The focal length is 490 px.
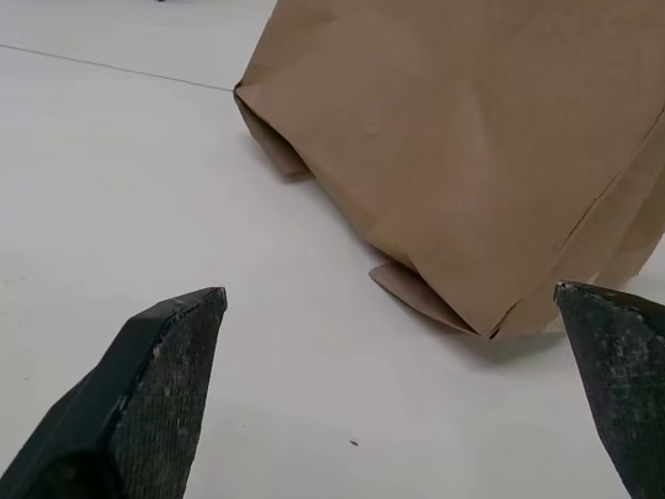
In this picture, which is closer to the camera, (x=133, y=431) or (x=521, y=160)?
(x=133, y=431)

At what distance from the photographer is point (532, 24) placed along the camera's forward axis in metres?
0.163

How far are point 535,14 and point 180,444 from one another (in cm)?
16.7

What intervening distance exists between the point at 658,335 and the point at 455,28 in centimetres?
15.3

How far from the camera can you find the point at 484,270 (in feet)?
0.554

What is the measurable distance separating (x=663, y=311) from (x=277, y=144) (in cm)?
22.1

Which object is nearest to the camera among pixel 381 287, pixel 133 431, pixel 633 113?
pixel 133 431

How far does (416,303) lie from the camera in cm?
19.1

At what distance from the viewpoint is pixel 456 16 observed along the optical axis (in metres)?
0.187

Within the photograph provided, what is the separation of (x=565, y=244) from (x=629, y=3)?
74 mm

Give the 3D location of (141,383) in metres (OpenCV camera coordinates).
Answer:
(-0.026, 0.018, 0.065)

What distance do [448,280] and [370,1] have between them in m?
0.135

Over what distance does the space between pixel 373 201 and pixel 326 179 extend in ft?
0.101

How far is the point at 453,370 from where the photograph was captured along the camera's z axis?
0.557ft

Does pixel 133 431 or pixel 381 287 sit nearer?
pixel 133 431

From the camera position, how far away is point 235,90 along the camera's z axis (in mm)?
280

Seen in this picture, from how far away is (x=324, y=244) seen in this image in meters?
0.222

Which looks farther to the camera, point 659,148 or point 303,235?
point 303,235

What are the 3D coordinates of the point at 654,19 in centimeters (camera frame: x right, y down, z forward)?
(9.4, -6.7, 13.9)

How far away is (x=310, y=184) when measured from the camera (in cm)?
26.6

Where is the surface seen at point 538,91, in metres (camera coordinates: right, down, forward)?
(0.069, -0.053, 0.161)

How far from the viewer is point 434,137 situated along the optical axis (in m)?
0.193

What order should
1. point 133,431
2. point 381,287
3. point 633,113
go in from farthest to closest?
point 381,287 > point 633,113 > point 133,431
